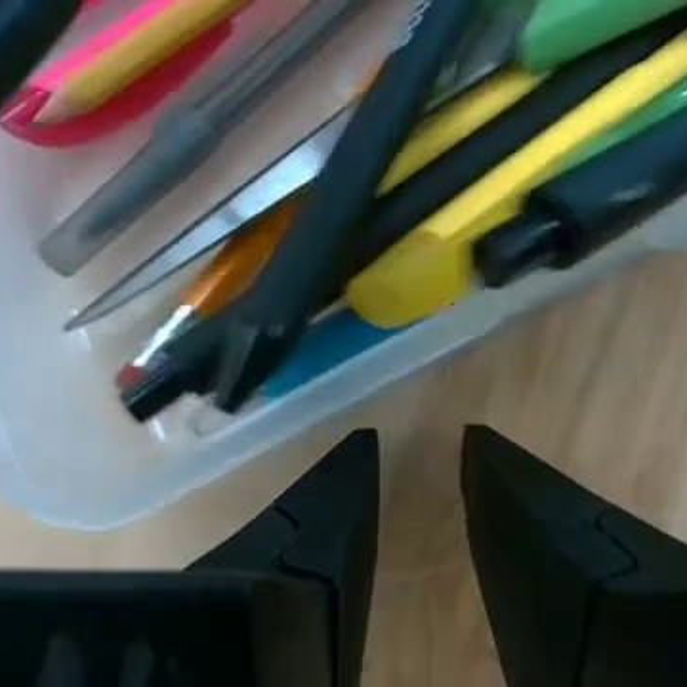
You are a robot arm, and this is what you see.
In the wrist camera image, what side-to-side and up-down translation aligns the tool tip with the grey pen at pixel column 186, row 136 (inches)? Roughly is fine. Use a full sentence.
In the wrist camera view, aligning the jaws with the grey pen at pixel column 186, row 136 takes a move of 2 inches left and 2 inches up.
How far left/right, up/down and in/out from the fingertips is the black pen at pixel column 605, row 193 (inches)? Roughly is fine. Use a full sentence.
My fingers reach the black pen at pixel column 605, row 193 once I move 1 inch right, 2 inches up and 0 inches back.
